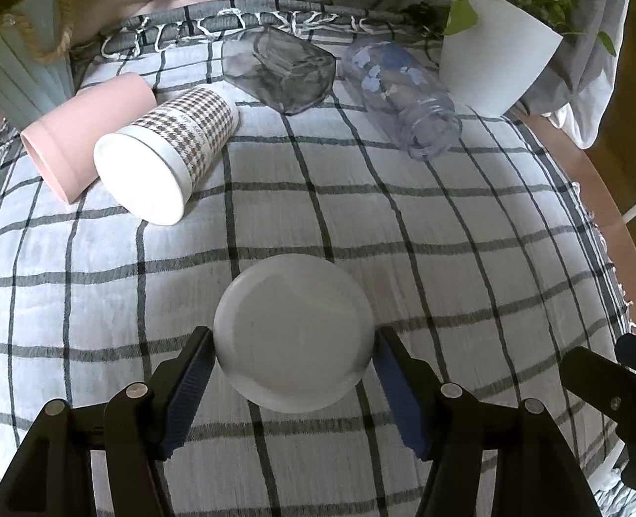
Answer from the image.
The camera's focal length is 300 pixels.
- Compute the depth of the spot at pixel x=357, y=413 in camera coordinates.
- Around 15.2 cm.
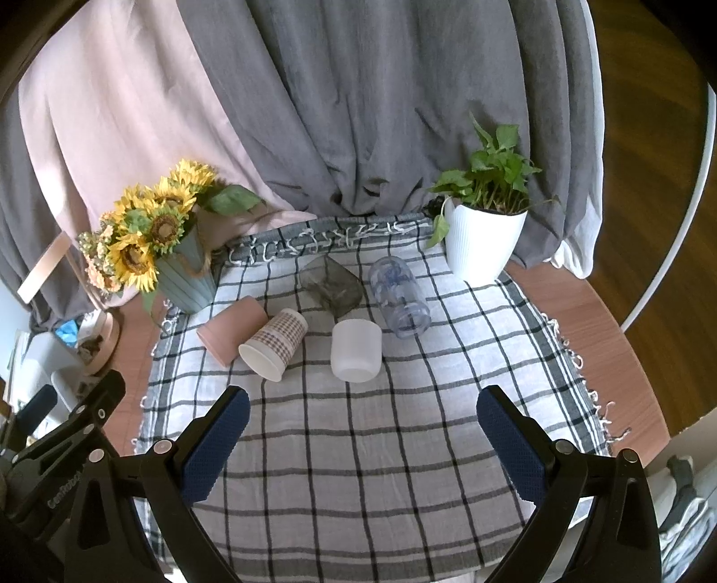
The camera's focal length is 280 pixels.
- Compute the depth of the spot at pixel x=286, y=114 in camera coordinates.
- Around 34.6 cm.
